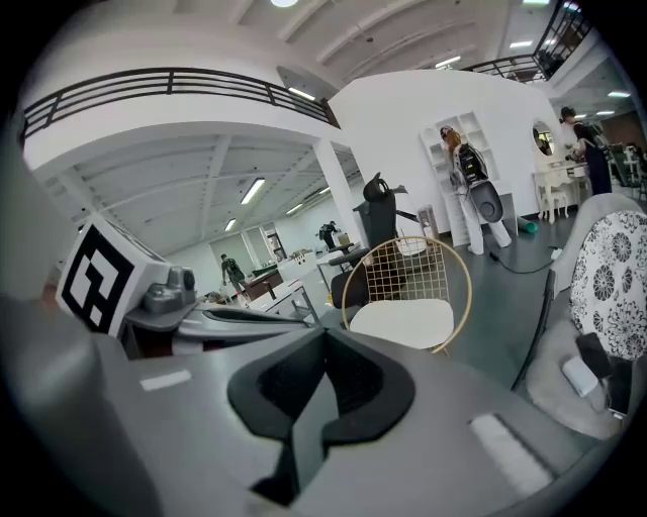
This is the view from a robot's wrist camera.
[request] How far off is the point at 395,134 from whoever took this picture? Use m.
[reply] 2.12
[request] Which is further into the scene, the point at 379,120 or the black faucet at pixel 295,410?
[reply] Not found
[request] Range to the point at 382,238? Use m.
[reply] 1.04
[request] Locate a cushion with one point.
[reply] 402,321
